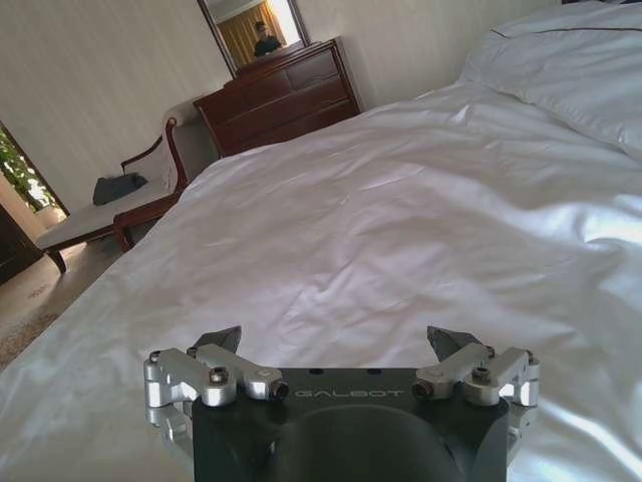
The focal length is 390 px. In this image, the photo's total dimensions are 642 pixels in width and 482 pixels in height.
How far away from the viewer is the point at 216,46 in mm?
3200

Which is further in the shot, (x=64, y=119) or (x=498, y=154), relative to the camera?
(x=64, y=119)

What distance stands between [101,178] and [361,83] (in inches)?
99.80

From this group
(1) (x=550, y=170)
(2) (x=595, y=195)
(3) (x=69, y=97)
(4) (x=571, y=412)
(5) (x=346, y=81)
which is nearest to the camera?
(4) (x=571, y=412)

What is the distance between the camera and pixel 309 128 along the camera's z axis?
2.962 metres

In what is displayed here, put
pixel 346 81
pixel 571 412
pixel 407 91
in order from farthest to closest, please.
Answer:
1. pixel 407 91
2. pixel 346 81
3. pixel 571 412

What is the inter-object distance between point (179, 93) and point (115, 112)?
0.668m

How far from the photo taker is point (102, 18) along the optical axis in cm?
319.7

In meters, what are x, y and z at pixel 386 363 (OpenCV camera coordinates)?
(0.072, 0.121, 0.401)

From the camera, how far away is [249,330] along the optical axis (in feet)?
1.754

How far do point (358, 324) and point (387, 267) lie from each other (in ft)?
0.329

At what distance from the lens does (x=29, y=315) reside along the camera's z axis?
2.973 m

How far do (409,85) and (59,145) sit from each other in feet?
11.001

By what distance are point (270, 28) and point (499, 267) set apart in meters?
3.174

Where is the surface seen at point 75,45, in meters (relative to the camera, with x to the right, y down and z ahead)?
(-2.065, -1.703, 3.334)

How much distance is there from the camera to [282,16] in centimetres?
300.3

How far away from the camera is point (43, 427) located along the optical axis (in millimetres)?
513

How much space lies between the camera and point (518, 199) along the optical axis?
52.7cm

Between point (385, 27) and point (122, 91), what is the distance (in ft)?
7.654

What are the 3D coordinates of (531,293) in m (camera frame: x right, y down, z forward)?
(0.219, 0.051, 0.399)

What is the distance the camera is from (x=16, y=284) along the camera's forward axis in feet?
12.905

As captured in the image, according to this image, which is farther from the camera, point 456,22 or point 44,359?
point 456,22

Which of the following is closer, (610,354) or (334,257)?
(610,354)
